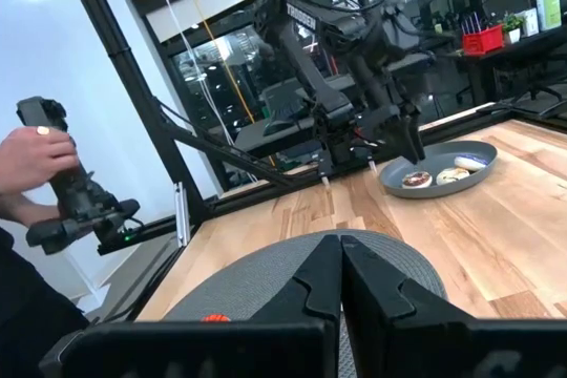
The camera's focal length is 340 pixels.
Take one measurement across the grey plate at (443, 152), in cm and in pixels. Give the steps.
Physical size: about 18.4 cm
Edges: (381, 181), (495, 159)
Apparent size = sqrt((495 - 381)^2 + (181 - 159)^2) = 116 px
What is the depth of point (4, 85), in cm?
237.4
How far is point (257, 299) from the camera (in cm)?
42.7
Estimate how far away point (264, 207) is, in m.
0.738
